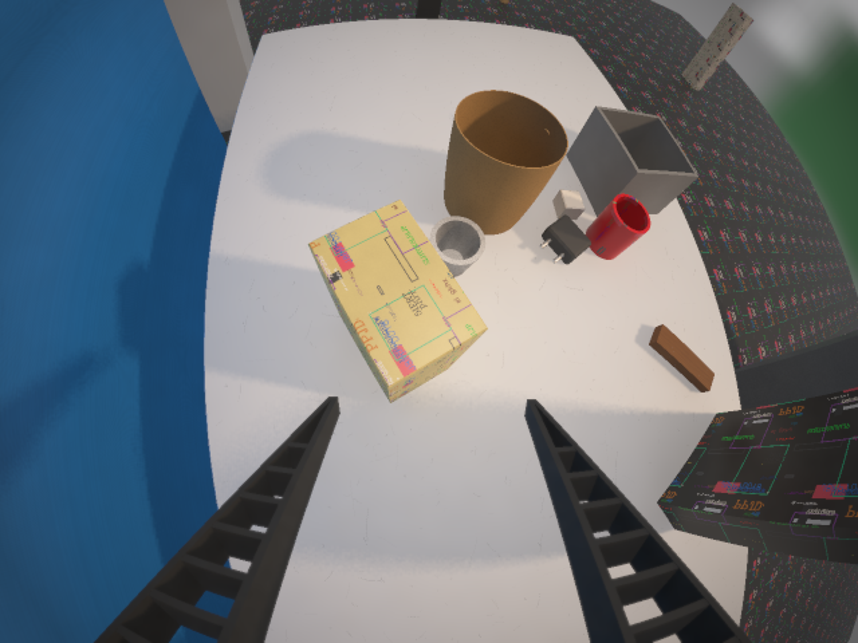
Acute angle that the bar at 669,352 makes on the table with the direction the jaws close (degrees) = 35 degrees
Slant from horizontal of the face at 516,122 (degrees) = 89 degrees
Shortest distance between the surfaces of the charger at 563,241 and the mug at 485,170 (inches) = 1.0 inches
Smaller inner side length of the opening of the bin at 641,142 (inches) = 3.3 inches
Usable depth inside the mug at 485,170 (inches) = 4.1 inches
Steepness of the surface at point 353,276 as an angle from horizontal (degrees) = 0 degrees
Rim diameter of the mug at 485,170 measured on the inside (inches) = 3.6 inches
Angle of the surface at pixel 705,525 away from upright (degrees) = 0 degrees
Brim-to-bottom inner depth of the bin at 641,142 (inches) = 3.2 inches
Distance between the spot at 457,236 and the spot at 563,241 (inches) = 4.1 inches
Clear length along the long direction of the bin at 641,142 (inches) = 3.9 inches
